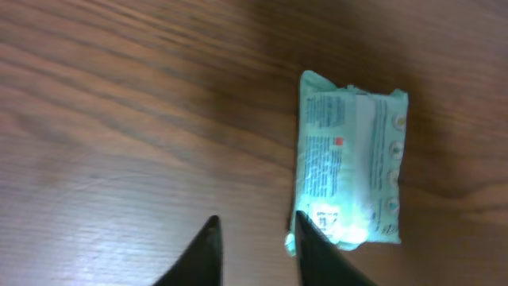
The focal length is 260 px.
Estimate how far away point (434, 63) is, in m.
0.224
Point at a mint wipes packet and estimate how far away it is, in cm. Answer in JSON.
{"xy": [352, 135], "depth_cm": 18.2}
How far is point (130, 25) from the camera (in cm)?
16.6
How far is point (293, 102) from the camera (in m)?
0.194
